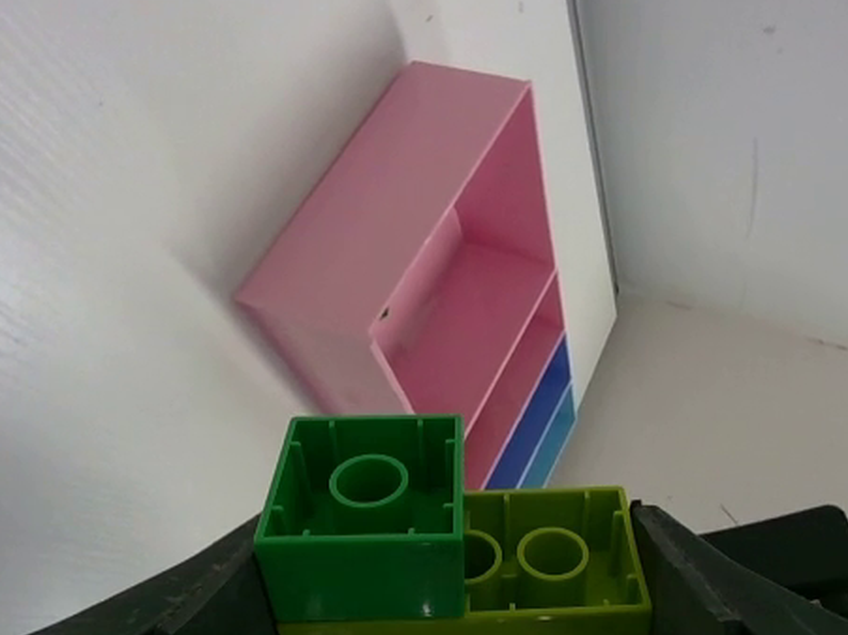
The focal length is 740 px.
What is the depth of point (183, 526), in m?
0.347
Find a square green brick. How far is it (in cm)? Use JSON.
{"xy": [358, 534], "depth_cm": 12.6}
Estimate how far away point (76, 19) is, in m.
0.224
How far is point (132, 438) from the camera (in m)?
0.300
